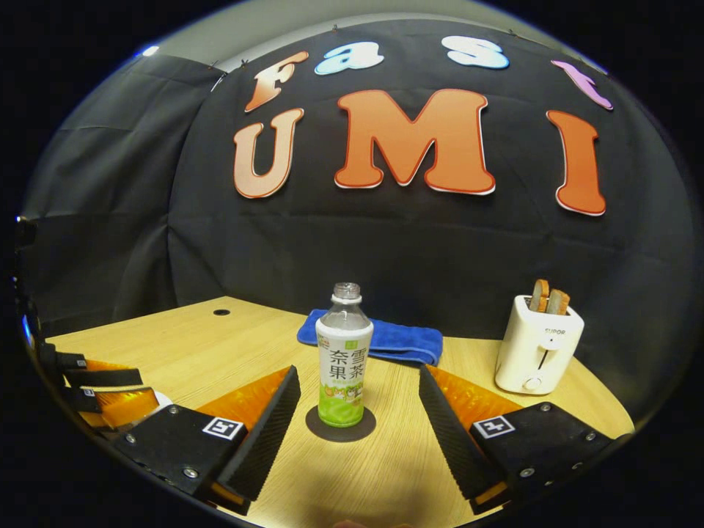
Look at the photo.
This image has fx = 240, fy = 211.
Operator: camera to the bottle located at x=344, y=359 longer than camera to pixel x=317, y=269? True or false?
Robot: False
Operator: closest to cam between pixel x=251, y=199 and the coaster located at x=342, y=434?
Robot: Between pixel x=251, y=199 and the coaster located at x=342, y=434, the one more in the foreground is the coaster located at x=342, y=434.
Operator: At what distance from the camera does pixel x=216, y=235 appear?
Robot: Relative to the camera, pixel x=216, y=235 sits at a depth of 65.7 cm.
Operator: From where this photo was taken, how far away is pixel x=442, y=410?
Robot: Measured from the camera, pixel x=442, y=410 is 8.6 cm away.
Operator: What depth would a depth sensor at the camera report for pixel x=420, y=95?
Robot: From the lens, pixel x=420, y=95 is about 40.6 cm away.
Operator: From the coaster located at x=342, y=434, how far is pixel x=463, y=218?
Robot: The actual distance between the coaster located at x=342, y=434 and pixel x=463, y=218 is close to 46.1 cm.
